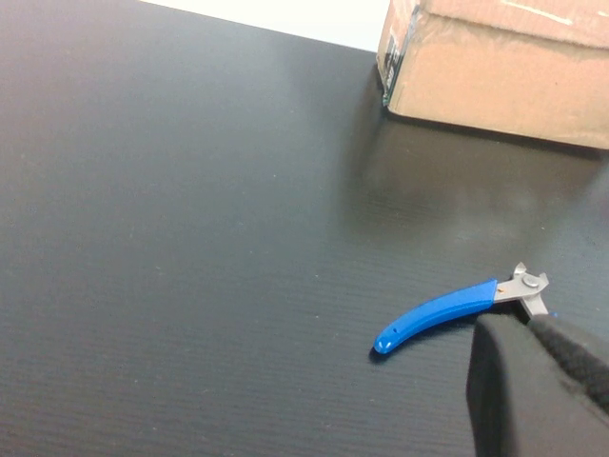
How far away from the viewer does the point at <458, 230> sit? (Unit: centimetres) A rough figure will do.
35 cm.

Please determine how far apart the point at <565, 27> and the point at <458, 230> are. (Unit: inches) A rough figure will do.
6 in.

